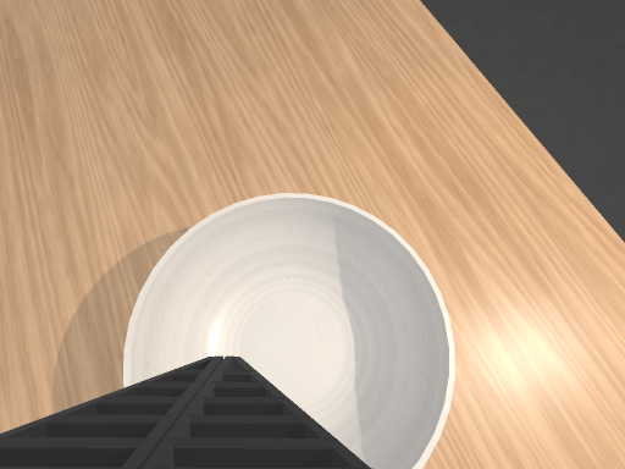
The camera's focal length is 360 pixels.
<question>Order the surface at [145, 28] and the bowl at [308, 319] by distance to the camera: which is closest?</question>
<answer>The bowl at [308, 319].</answer>
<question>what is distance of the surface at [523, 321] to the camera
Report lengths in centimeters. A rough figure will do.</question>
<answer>24 centimeters.</answer>
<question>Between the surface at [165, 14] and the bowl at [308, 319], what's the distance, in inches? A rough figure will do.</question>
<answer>12 inches.</answer>
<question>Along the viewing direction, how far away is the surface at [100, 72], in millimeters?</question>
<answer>303 millimeters.</answer>
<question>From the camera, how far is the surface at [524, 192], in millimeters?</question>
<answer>288 millimeters.</answer>
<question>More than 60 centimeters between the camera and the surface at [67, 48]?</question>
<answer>No.</answer>
